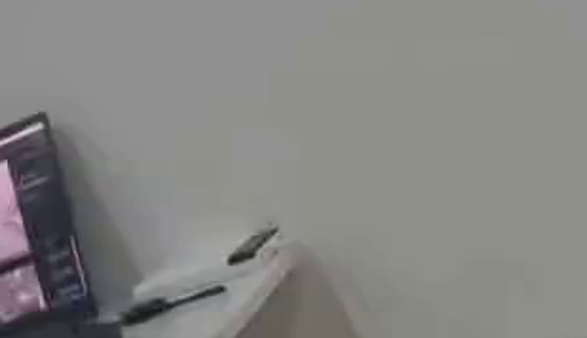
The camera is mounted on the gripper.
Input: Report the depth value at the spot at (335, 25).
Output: 0.668 m
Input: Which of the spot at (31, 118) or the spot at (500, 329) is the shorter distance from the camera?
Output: the spot at (500, 329)
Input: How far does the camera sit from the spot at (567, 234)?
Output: 0.630 m
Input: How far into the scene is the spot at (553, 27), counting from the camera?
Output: 0.598 m
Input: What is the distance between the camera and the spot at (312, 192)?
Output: 0.714 m
